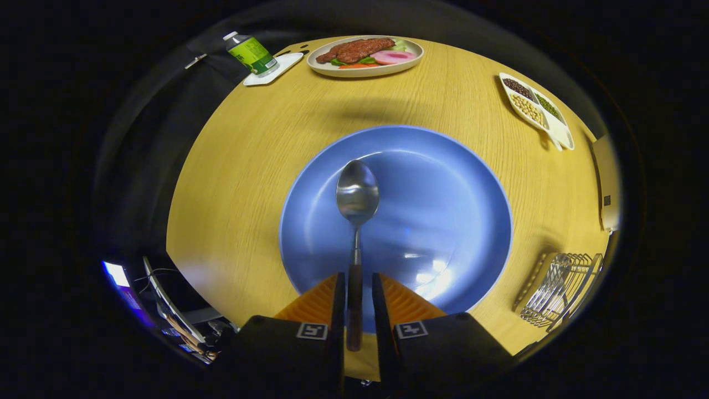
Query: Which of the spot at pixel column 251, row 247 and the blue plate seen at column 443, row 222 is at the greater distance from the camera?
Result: The spot at pixel column 251, row 247, by depth.
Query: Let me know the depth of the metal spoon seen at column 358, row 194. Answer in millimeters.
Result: I'd estimate 150 millimeters.
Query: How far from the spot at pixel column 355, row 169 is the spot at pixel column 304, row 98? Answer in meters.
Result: The distance is about 0.172 meters.
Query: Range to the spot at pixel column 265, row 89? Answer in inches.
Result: 9.4 inches from the camera.
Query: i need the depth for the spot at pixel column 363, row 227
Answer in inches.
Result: Depth: 6.2 inches.
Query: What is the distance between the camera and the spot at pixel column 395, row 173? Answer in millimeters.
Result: Estimated at 157 millimeters.
